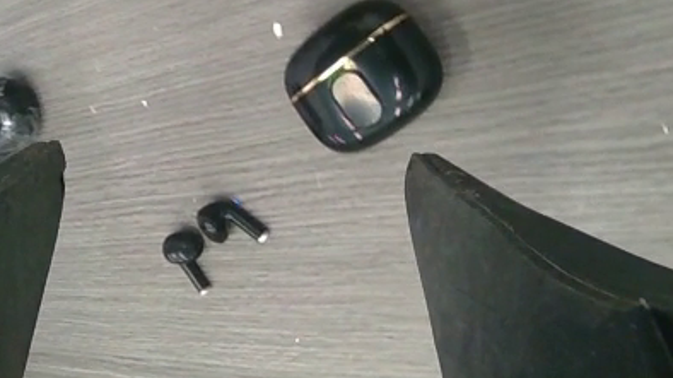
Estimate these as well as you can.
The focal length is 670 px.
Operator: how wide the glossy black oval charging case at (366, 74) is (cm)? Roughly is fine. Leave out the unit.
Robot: 5
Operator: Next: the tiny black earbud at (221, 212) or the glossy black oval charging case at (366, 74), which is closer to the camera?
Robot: glossy black oval charging case
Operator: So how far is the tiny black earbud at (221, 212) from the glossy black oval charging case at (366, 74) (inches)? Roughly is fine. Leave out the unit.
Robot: 4
